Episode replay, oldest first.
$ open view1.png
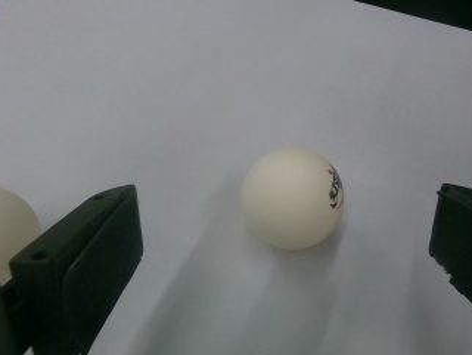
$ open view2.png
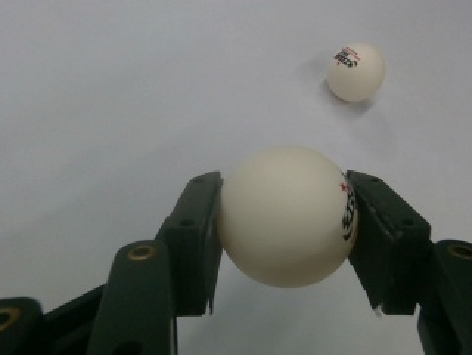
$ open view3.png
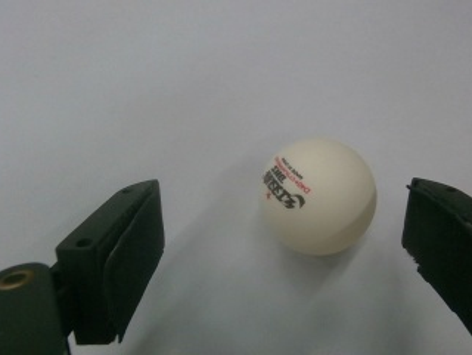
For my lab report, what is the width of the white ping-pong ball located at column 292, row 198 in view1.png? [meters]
0.036
